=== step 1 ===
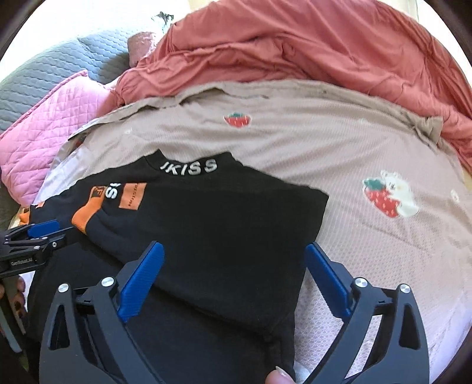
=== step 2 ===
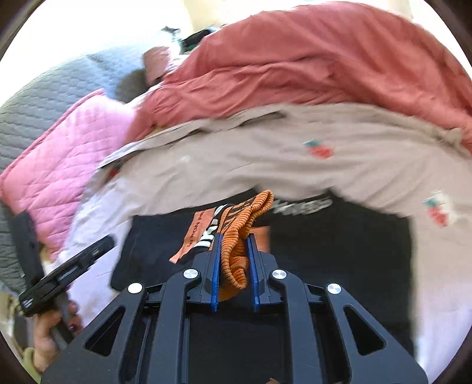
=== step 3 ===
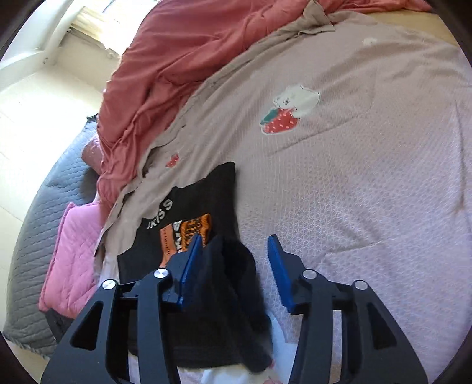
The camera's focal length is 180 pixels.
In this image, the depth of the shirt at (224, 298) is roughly 13 centimetres.
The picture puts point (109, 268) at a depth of 51 centimetres.
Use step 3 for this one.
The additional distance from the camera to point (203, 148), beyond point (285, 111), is 12 centimetres.
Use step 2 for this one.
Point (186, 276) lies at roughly 7 centimetres from the camera.
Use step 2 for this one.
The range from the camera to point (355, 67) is 33 centimetres.
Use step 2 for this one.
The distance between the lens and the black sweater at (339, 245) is 21 centimetres.
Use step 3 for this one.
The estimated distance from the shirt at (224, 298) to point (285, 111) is 23 centimetres.
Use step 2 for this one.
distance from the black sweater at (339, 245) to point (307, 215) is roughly 7 centimetres
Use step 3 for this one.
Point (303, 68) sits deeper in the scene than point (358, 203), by 12 centimetres.
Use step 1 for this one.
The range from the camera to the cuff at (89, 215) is 21 centimetres.
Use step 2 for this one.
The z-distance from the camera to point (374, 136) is 32 centimetres.
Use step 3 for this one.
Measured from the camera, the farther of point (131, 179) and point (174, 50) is point (131, 179).
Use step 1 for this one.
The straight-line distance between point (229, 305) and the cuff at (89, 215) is 24 centimetres.
